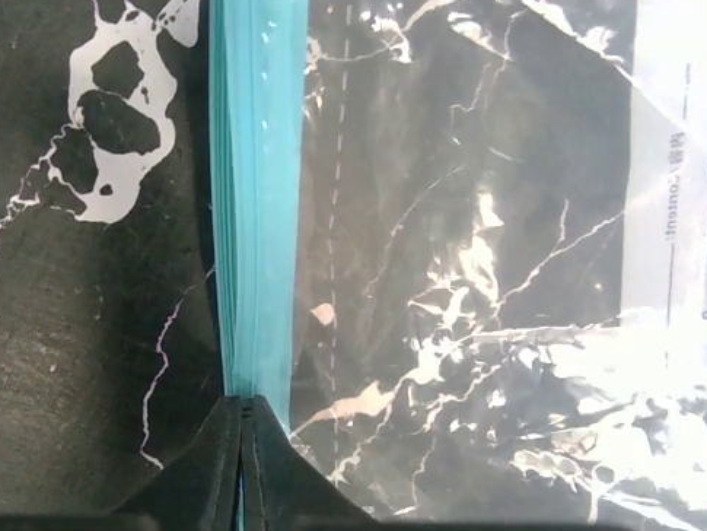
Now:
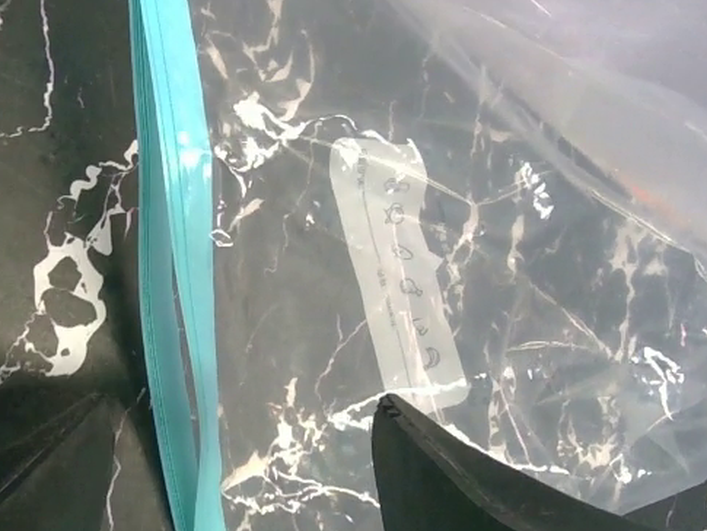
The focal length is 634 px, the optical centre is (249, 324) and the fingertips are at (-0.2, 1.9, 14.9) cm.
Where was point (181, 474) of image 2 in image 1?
[239, 375]
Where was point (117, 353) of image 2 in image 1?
[186, 203]
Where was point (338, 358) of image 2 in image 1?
[548, 269]
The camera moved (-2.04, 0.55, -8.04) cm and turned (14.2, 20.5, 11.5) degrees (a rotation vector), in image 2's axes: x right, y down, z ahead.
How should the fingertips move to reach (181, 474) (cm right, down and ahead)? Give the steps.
Same point in image 1: (239, 375)
Lens distortion: small
Without the rotation = (239, 375) rotated by (-14.2, -20.5, -11.5) degrees = (23, 577)
Parallax in x = 23 - 181 = -158 px
Pixels from centre = 23 - 249 = -226 px
Depth = (focal length * move right - pixels from centre * move ahead) / parallax = (634 * (-2.04) - (-226) * (-8.04)) / (-158) = (-1293.36 - 1817.04) / (-158) = -3110.4 / (-158) = 19.7 cm
Right of the camera = (x - centre x) * depth / focal length = (181 - 249) * 19.7 / 634 = -2.1 cm
Down from the camera = (y - centre y) * depth / focal length = (474 - 324) * 19.7 / 634 = 4.7 cm
Offset = (right, down, depth) - fingertips = (-2.1, 4.7, 19.7) - (-0.2, 1.9, 14.9) = (-1.9, 2.8, 4.8) cm
Would the fingertips close on that exact spot? no
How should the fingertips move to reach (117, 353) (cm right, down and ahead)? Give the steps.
Same point in image 1: (186, 203)
Lens distortion: small
Without the rotation = (186, 203) rotated by (-14.2, -20.5, -11.5) degrees = (-69, 399)
Parallax in x = -69 - 117 = -186 px
Pixels from centre = -69 - 249 = -318 px
Depth = (focal length * move right - pixels from centre * move ahead) / parallax = (634 * (-2.04) - (-318) * (-8.04)) / (-186) = (-1293.36 - 2556.72) / (-186) = -3850.08 / (-186) = 20.7 cm
Right of the camera = (x - centre x) * depth / focal length = (117 - 249) * 20.7 / 634 = -4.3 cm
Down from the camera = (y - centre y) * depth / focal length = (353 - 324) * 20.7 / 634 = 0.9 cm
Offset = (right, down, depth) - fingertips = (-4.3, 0.9, 20.7) - (-0.2, 1.9, 14.9) = (-4.1, -1.0, 5.8) cm
Would the fingertips close on that exact spot? no
